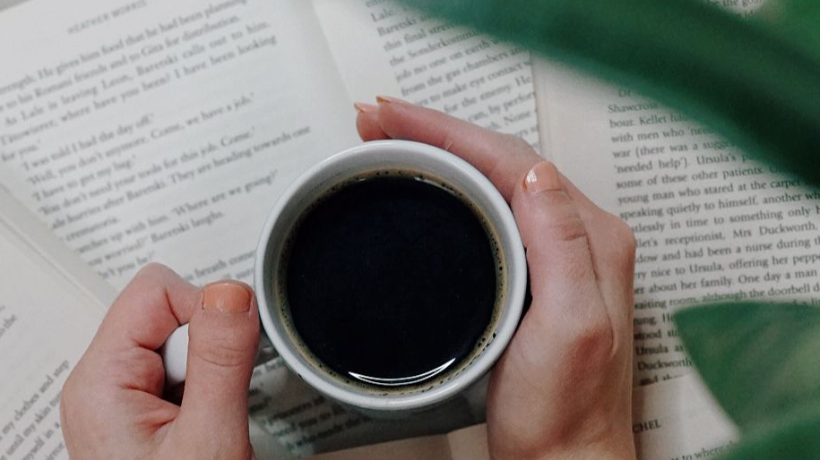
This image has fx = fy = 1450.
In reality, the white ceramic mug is 3.1 inches wide.
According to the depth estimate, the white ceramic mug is 16.5 inches from the camera.
